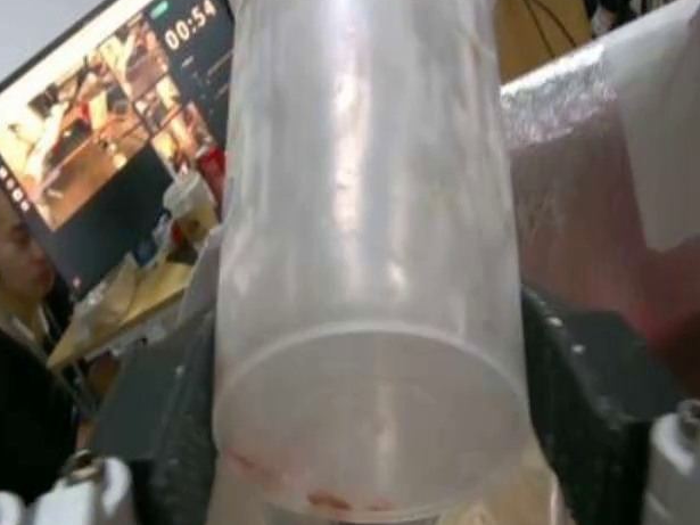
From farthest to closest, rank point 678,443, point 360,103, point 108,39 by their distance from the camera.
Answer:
point 108,39 → point 360,103 → point 678,443

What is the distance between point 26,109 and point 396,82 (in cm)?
123.8

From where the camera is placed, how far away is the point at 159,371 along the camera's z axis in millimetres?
110

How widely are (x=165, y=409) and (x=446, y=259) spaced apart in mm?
57

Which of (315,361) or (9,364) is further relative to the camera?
(9,364)

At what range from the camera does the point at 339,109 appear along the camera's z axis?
0.11 meters

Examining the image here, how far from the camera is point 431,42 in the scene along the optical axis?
0.402 ft

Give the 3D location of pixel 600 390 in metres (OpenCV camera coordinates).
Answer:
(0.044, 0.017, 0.100)

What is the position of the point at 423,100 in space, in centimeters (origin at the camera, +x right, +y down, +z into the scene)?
(1.5, -2.5, 11.7)

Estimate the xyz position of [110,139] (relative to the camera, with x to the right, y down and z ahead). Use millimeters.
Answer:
(-542, -209, 1226)

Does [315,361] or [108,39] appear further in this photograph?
[108,39]

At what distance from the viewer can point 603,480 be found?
9.7cm

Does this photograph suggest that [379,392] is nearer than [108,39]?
Yes

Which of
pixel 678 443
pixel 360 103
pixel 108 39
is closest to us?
pixel 678 443

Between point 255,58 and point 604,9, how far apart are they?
233.8 cm

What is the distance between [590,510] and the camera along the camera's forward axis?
101 millimetres

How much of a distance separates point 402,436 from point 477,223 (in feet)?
0.12

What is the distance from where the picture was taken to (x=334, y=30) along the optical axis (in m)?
0.12

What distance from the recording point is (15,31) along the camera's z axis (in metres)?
3.03

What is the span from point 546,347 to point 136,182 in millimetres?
1273

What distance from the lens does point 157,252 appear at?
1468 mm

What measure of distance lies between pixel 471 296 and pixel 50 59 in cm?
128.5

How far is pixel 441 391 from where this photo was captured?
109 millimetres
